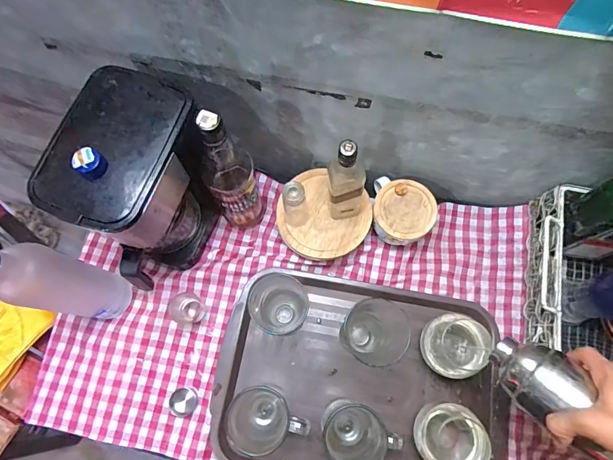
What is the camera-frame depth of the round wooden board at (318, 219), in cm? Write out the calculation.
Opposite edges: (276, 214), (372, 214)
True span across the line of sight ≈ 15.9 cm
Span in the image = 372 - 276 = 96 px
Focal length ≈ 380 px
Distance = focal length · true span / span in the image = 380 · 15.9 / 96 = 62.9 cm
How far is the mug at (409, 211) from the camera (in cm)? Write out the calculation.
Opposite edges: (404, 179), (404, 245)
True span across the line of sight ≈ 11.1 cm
Span in the image = 245 - 179 = 66 px
Distance = focal length · true span / span in the image = 380 · 11.1 / 66 = 63.9 cm
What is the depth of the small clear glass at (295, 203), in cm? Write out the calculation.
Opposite edges: (292, 179), (298, 226)
True span across the line of sight ≈ 7.2 cm
Span in the image = √((298 - 292)² + (226 - 179)²) = 47 px
Distance = focal length · true span / span in the image = 380 · 7.2 / 47 = 58.2 cm
